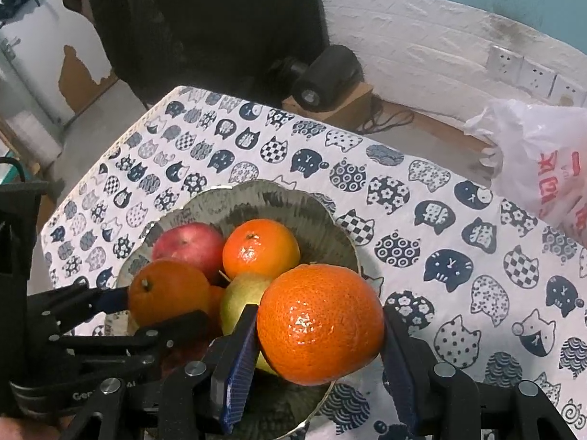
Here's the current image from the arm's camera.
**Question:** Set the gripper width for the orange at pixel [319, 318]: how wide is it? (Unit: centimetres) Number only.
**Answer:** 4

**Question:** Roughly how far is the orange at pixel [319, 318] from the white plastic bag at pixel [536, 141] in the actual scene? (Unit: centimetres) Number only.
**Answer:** 62

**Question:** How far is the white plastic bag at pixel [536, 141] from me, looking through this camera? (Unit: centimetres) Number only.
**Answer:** 46

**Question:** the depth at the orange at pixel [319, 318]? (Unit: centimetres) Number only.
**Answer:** 9

